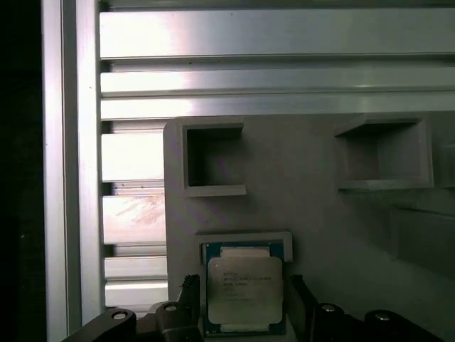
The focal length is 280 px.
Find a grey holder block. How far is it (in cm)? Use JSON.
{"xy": [384, 147], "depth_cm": 16.8}
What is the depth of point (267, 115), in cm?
17.9
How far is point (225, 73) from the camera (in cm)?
18.4
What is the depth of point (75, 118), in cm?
18.1
